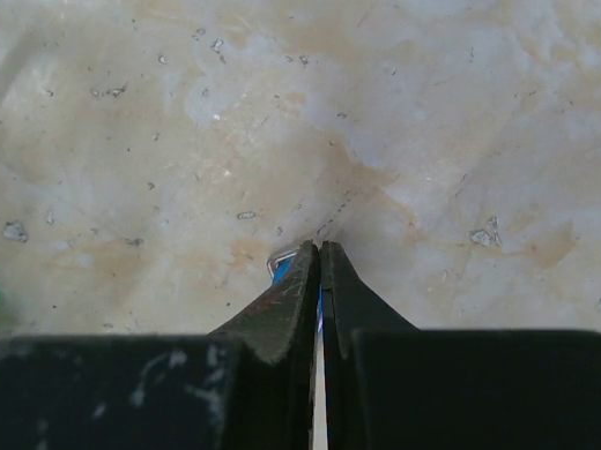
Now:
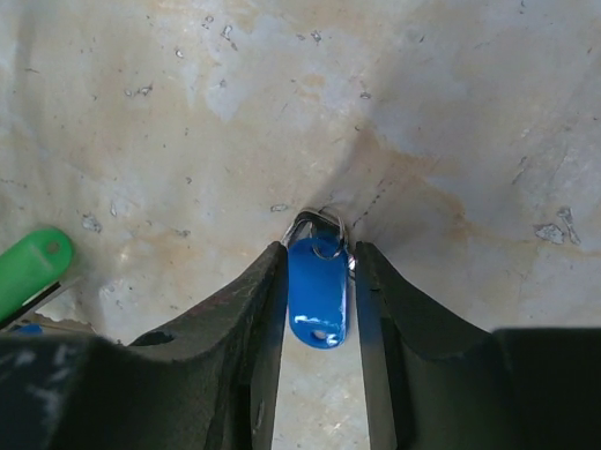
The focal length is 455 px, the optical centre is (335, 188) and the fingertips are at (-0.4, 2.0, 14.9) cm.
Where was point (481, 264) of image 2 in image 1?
[426, 265]
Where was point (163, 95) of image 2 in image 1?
[136, 98]
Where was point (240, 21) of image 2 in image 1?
[232, 37]
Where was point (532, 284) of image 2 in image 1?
[465, 281]
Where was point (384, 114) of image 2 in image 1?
[356, 132]
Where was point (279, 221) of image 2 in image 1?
[245, 229]
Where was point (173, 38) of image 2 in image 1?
[159, 44]
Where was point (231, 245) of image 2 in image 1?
[189, 253]
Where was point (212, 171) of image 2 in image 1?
[179, 177]
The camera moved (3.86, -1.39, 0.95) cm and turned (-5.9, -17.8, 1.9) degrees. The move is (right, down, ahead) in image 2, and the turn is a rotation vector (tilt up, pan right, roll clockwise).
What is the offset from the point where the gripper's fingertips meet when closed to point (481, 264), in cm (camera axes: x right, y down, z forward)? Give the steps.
In image 1: (426, 265)
Lens distortion: small
Corrected for the turn = (426, 265) rotated by (5.9, 17.8, -1.9) degrees = (588, 218)
Parallax in x = 588 - 481 = 107 px
Pixels from centre = 588 - 335 = 253 px
Depth = (focal length * move right - pixels from centre * move ahead) / parallax = (455 * 3.86 - 253 * 0.95) / 107 = (1756.3 - 240.35) / 107 = 1515.95 / 107 = 14.2 cm
Right of the camera = (x - centre x) * depth / focal length = (481 - 335) * 14.2 / 455 = 4.6 cm
Down from the camera = (y - centre y) * depth / focal length = (264 - 188) * 14.2 / 455 = 2.4 cm
From the fingertips = (right, down, depth) - fingertips = (4.6, 2.4, 14.2) - (-0.4, 2.0, 14.9) = (5.0, 0.4, -0.7) cm
Between the fingers? maybe
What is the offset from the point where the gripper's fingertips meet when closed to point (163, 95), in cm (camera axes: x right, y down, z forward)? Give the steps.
In image 1: (136, 98)
Lens distortion: small
Corrected for the turn = (136, 98) rotated by (5.9, 17.8, -1.9) degrees = (283, 61)
Parallax in x = 283 - 163 = 120 px
Pixels from centre = 283 - 335 = -52 px
Depth = (focal length * move right - pixels from centre * move ahead) / parallax = (455 * 3.86 - (-52) * 0.95) / 120 = (1756.3 - (-49.4)) / 120 = 1805.7 / 120 = 15.0 cm
Right of the camera = (x - centre x) * depth / focal length = (163 - 335) * 15.0 / 455 = -5.7 cm
Down from the camera = (y - centre y) * depth / focal length = (95 - 188) * 15.0 / 455 = -3.1 cm
From the fingertips = (right, down, depth) - fingertips = (-5.7, -3.1, 15.0) - (-0.4, 2.0, 14.9) = (-5.3, -5.1, 0.1) cm
Between the fingers? no
